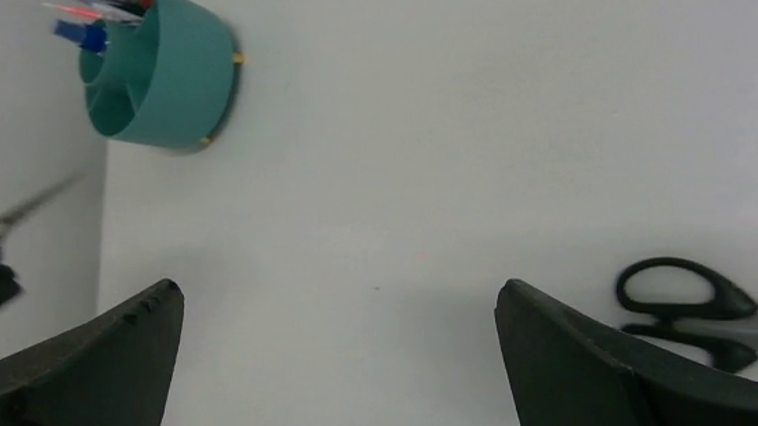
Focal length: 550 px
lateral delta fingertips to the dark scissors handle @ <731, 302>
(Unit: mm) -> 183 millimeters to the right
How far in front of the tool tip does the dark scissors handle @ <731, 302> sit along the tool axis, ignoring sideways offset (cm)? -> 5.2 centimeters
